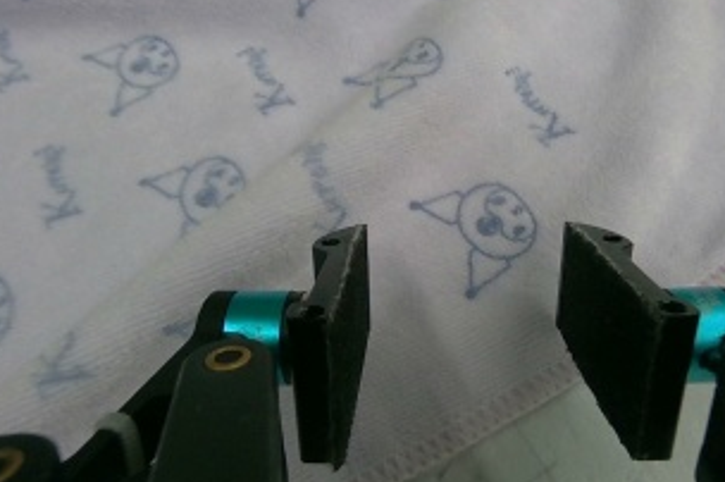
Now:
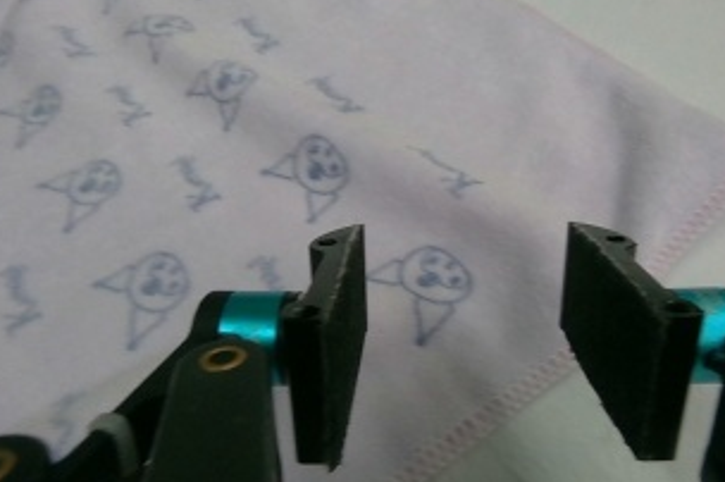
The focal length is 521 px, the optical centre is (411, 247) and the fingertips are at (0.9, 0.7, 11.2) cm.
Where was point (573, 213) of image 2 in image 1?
[674, 177]
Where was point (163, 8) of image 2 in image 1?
out of view
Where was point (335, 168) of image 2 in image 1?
[426, 88]
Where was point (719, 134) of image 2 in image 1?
out of view
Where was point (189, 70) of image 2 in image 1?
out of view
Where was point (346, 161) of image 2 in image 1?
[440, 82]
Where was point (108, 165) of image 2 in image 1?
[164, 44]
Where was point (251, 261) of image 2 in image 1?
[320, 183]
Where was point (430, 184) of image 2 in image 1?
[519, 127]
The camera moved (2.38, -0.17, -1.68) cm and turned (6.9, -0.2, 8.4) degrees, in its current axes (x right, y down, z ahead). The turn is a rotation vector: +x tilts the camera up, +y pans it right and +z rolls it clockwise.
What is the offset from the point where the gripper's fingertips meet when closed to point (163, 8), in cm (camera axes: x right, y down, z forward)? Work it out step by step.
Same point in image 1: out of view, so can't triangulate
Estimated depth ≈ 22.4 cm
Right of the camera ≈ -10.8 cm
Down from the camera ≈ -10.4 cm
From the fingertips = (right, down, depth) − fingertips = (-10.8, -10.4, 22.4) − (0.9, 0.7, 11.2) = (-11.7, -11.1, 11.2) cm
Is that point where the fingertips would close? no
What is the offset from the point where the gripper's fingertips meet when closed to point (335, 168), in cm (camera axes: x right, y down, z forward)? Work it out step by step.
Same point in image 1: (426, 88)
Lens distortion: small
Corrected for the turn = (426, 88) rotated by (-6.9, 0.2, -8.4) degrees = (409, 154)
Parallax in x = 409 − 335 = 74 px
Pixels from centre = 409 − 411 = -2 px
Depth = (focal length × move right − pixels from centre × move ahead) / parallax = (521 × 2.38 − (-2) × (-1.68)) / 74 = (1239.98 − 3.36) / 74 = 1236.62 / 74 = 16.7 cm
Right of the camera = (x − centre x) × depth / focal length = (335 − 411) × 16.7 / 521 = -2.4 cm
Down from the camera = (y − centre y) × depth / focal length = (168 − 247) × 16.7 / 521 = -2.5 cm
From the fingertips = (right, down, depth) − fingertips = (-2.4, -2.5, 16.7) − (0.9, 0.7, 11.2) = (-3.3, -3.2, 5.5) cm
Is that point where the fingertips would close? no
